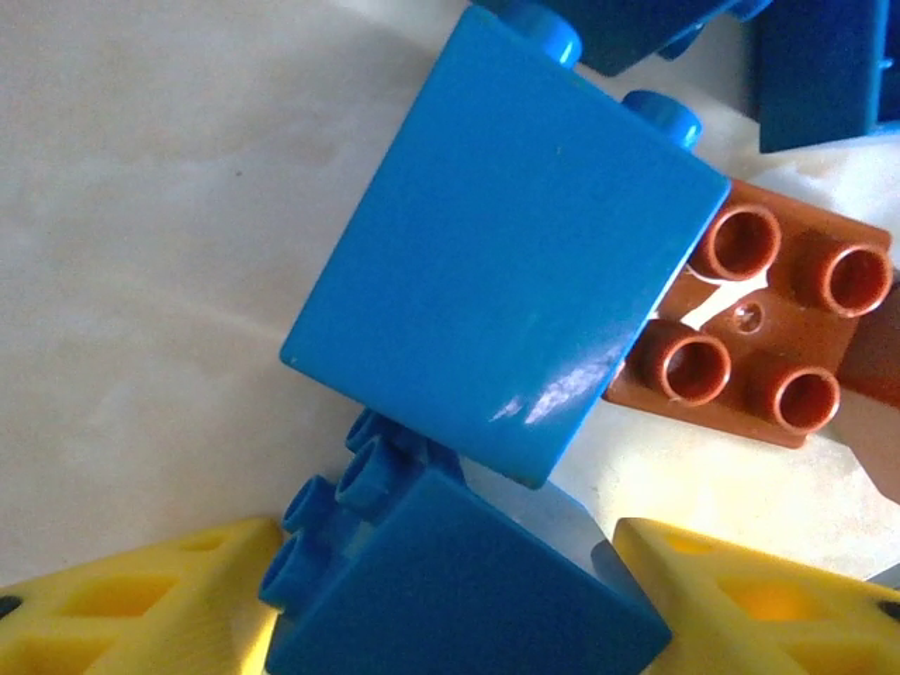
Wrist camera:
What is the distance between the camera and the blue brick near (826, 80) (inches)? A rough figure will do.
3

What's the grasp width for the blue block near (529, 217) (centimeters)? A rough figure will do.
3

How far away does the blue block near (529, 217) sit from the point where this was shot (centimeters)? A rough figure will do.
6

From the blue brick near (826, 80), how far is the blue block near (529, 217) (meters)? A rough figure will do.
0.05

